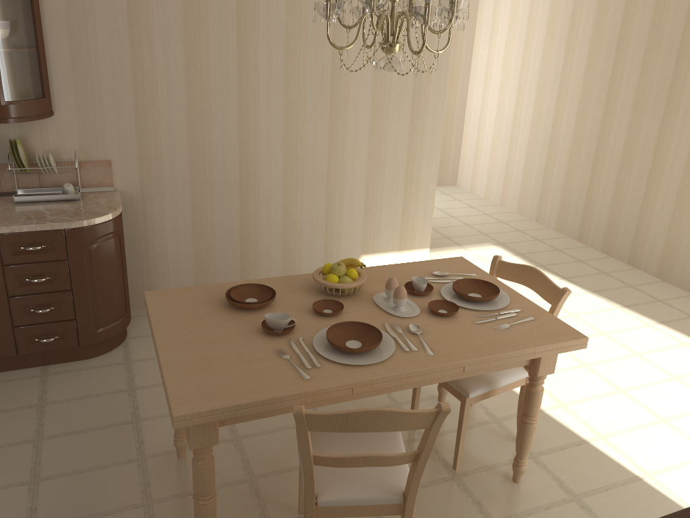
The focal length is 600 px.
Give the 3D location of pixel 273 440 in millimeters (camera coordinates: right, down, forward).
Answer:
(-338, 860, 2841)

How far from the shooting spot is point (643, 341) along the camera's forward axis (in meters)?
3.96

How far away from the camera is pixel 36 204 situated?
131 inches

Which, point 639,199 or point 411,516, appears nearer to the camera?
point 411,516

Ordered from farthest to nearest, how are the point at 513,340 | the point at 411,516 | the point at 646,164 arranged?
1. the point at 646,164
2. the point at 513,340
3. the point at 411,516

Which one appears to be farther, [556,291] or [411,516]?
[556,291]

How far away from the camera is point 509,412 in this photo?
124 inches

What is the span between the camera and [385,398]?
126 inches

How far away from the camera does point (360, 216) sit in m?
4.42

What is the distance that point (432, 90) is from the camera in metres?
4.29

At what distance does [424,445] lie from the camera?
182 centimetres

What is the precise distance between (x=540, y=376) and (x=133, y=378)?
2.13 meters

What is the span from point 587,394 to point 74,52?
11.3 feet

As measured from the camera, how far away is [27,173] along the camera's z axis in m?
3.38

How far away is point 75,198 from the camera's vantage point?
11.2 ft

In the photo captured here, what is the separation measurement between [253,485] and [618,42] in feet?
15.6

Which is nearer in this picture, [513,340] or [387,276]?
[513,340]

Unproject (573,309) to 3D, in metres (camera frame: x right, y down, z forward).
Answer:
(1.67, 0.37, 4.37)

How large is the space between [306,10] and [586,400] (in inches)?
112

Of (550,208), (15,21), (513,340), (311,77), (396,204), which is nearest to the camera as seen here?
(513,340)

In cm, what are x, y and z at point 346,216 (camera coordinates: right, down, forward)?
(1, -31, 438)

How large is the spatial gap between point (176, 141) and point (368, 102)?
1.33 metres

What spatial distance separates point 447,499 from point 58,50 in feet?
10.1
